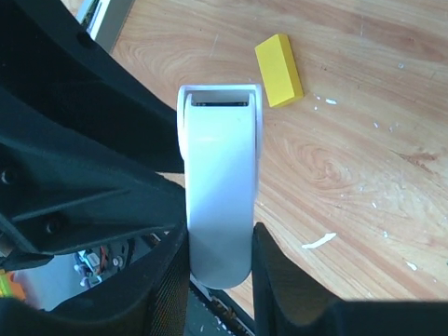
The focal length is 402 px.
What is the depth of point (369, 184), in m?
0.277
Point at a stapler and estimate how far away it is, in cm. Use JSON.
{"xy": [220, 166], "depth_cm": 12.4}
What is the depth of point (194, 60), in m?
0.383
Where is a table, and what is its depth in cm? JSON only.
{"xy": [443, 87], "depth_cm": 23.7}
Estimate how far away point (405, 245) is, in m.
0.265
